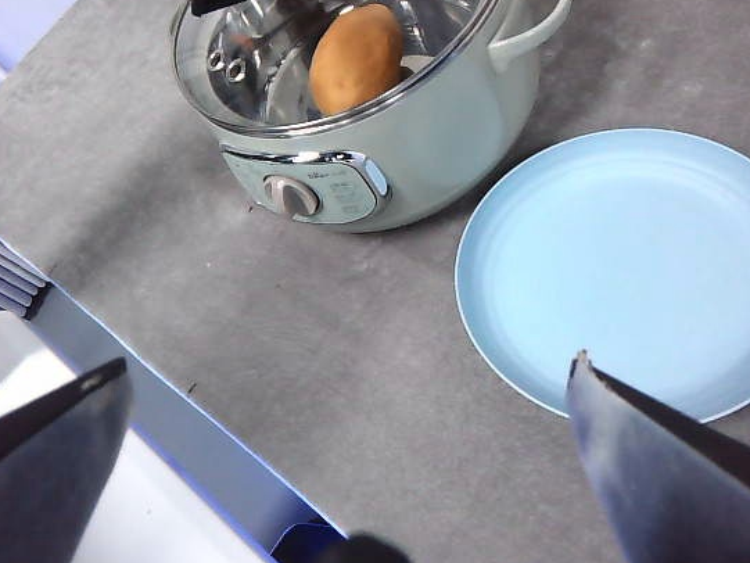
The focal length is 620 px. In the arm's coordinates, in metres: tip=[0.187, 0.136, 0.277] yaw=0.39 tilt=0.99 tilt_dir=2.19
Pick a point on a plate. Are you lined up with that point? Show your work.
Plate: pixel (628, 246)
Going straight down, the gripper lands at: (500, 557)
Error right in the picture: about 0.104 m
Error up in the picture: about 0.176 m
Picture right, in the arm's axes = (cos(yaw), sin(yaw)) = (cos(0.39), sin(0.39)) = (0.925, 0.380)
Picture up, in the arm's axes = (-sin(yaw), cos(yaw)) = (-0.380, 0.925)
Move = error right * picture right + error up * picture up = 0.104 * (0.925, 0.380) + 0.176 * (-0.380, 0.925) = (0.029, 0.202) m
New position = tip + move = (0.187, 0.136) + (0.029, 0.202) = (0.216, 0.338) m
Distance to move = sqrt(0.029^2 + 0.202^2) = 0.204 m
Lined up (within 0.02 m)? 0.204 >= 0.02, so no
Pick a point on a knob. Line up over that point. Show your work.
Knob: pixel (293, 200)
Going straight down, the gripper lands at: (500, 557)
Error right in the picture: about -0.100 m
Error up in the picture: about 0.204 m
Picture right, in the arm's axes = (cos(yaw), sin(yaw)) = (cos(0.39), sin(0.39)) = (0.925, 0.380)
Picture up, in the arm's axes = (-sin(yaw), cos(yaw)) = (-0.380, 0.925)
Move = error right * picture right + error up * picture up = -0.100 * (0.925, 0.380) + 0.204 * (-0.380, 0.925) = (-0.170, 0.151) m
New position = tip + move = (0.187, 0.136) + (-0.170, 0.151) = (0.017, 0.287) m
Distance to move = sqrt((-0.170)^2 + 0.151^2) = 0.227 m
Lined up before moving (within 0.02 m)? 0.227 >= 0.02, so no
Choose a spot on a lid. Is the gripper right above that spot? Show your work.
Lid: pixel (244, 56)
Going straight down, the gripper lands at: (500, 557)
Error right in the picture: about -0.141 m
Error up in the picture: about 0.340 m
Picture right, in the arm's axes = (cos(yaw), sin(yaw)) = (cos(0.39), sin(0.39)) = (0.925, 0.380)
Picture up, in the arm's axes = (-sin(yaw), cos(yaw)) = (-0.380, 0.925)
Move = error right * picture right + error up * picture up = -0.141 * (0.925, 0.380) + 0.340 * (-0.380, 0.925) = (-0.260, 0.261) m
New position = tip + move = (0.187, 0.136) + (-0.260, 0.261) = (-0.073, 0.397) m
Distance to move = sqrt((-0.260)^2 + 0.261^2) = 0.368 m
Lined up (within 0.02 m)? 0.368 >= 0.02, so no
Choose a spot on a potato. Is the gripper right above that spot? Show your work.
Potato: pixel (358, 54)
Going straight down, the gripper lands at: (500, 557)
Error right in the picture: about -0.049 m
Error up in the picture: about 0.304 m
Picture right, in the arm's axes = (cos(yaw), sin(yaw)) = (cos(0.39), sin(0.39)) = (0.925, 0.380)
Picture up, in the arm's axes = (-sin(yaw), cos(yaw)) = (-0.380, 0.925)
Move = error right * picture right + error up * picture up = -0.049 * (0.925, 0.380) + 0.304 * (-0.380, 0.925) = (-0.161, 0.263) m
New position = tip + move = (0.187, 0.136) + (-0.161, 0.263) = (0.026, 0.399) m
Distance to move = sqrt((-0.161)^2 + 0.263^2) = 0.308 m
Lined up (within 0.02 m)? 0.308 >= 0.02, so no
